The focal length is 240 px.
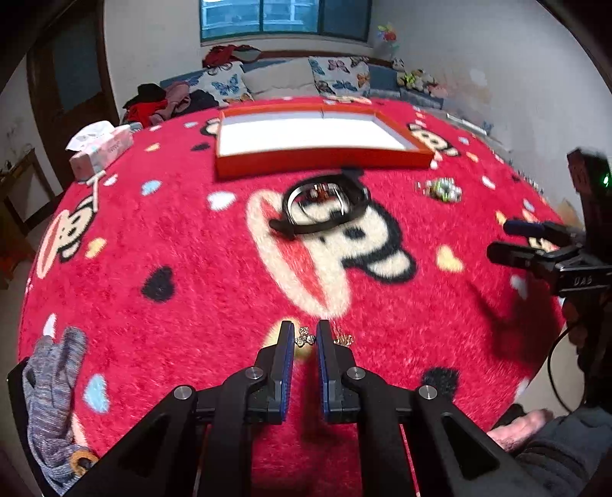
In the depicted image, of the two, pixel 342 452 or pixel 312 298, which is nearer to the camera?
pixel 342 452

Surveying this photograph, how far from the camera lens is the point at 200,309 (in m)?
0.149

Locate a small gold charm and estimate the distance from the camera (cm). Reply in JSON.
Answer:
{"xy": [306, 339], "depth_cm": 14.1}

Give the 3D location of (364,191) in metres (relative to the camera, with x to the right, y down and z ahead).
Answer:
(0.052, -0.067, 0.202)

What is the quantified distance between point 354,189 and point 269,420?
20.1 cm

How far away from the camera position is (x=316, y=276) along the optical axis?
0.559 ft

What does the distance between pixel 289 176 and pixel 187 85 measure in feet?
5.368

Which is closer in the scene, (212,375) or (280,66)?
(212,375)

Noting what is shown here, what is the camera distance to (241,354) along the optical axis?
134 mm

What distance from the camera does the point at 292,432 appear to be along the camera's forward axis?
0.108m

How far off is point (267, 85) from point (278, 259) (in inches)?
73.43

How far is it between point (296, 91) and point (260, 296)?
1970 millimetres

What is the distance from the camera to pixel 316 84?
5.045ft

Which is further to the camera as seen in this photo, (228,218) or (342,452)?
(228,218)

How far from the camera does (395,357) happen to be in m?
0.136

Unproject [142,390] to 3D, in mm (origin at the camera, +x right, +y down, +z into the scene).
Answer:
(-108, 82, 110)

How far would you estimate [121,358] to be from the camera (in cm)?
12.0

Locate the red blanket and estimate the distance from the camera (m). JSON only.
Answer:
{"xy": [191, 268], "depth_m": 0.169}

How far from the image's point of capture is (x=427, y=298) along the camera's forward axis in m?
0.162
